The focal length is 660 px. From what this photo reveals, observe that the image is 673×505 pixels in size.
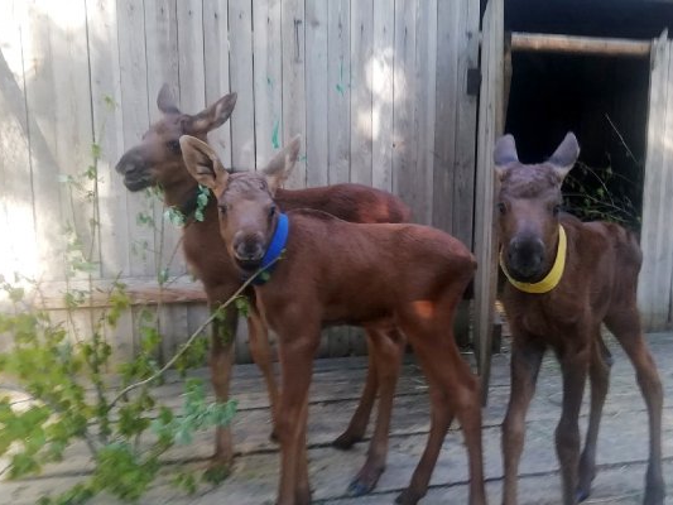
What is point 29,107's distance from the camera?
16.6 ft

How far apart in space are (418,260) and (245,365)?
2.85m

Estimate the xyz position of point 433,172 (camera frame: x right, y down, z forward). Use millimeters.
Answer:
(851, -702, 5792)

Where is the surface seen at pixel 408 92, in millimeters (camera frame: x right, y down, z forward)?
(617, -1368, 5670)

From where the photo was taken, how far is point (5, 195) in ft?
16.8

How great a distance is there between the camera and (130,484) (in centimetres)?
282

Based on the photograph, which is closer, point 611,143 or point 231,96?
point 231,96

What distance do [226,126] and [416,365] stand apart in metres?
2.55

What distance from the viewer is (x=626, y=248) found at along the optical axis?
363 cm

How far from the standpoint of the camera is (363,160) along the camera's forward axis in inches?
224

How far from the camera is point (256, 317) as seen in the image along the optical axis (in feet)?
12.5

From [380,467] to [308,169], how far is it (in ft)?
9.00

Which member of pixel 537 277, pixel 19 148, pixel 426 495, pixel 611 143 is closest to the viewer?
pixel 537 277

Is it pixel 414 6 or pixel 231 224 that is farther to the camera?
pixel 414 6

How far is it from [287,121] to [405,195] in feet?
3.95

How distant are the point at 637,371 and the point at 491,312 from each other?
1324mm

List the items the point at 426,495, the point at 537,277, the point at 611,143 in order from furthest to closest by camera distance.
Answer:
1. the point at 611,143
2. the point at 426,495
3. the point at 537,277

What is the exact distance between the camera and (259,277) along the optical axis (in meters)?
3.06

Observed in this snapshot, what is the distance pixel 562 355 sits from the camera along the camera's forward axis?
321 centimetres

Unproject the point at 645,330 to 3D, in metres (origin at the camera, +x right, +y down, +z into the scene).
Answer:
(3.03, 0.76, 6.46)

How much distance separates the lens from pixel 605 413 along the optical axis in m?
4.61

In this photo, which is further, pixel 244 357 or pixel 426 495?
pixel 244 357

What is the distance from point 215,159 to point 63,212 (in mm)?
2584
